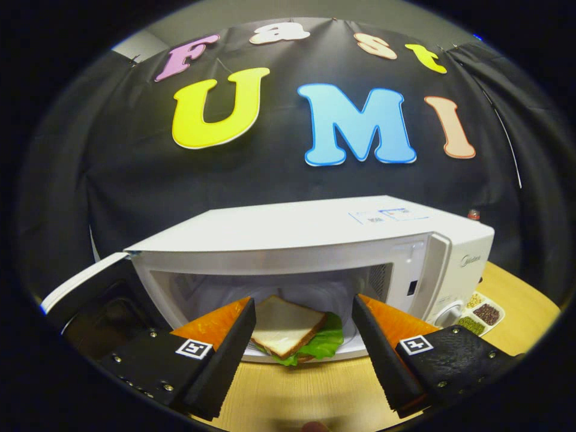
Tell me the depth offset from the surface at column 288, row 261 to the surface at column 233, row 176. Measure in cm. A rough figure will do.

I'd say 35 centimeters.

Tell me the depth offset from the surface at column 250, row 308 to the surface at column 444, row 200. Measure in cm. A rough figure will do.

I'd say 35 centimeters.

Distance of the surface at column 392, row 129 from the lens (cm)? A rough figure will do.

Looks like 47 centimeters.

Depth estimate for the surface at column 345, row 102, please. Measure in cm. A rough figure will do.

That's 46 centimeters.

Give the 3D distance separating the surface at column 250, row 308 and the surface at column 345, row 102. Measure in cm. A rough figure will do.

Around 60 centimeters.

What's the z-distance of the surface at column 334, row 174 from the camera (cm)? A rough figure will do.

49 centimeters or so.

How far apart are the surface at column 334, row 174 and the surface at column 392, row 129 in real space, point to point (cm)? A rough figure will do.

The distance is about 26 centimeters.

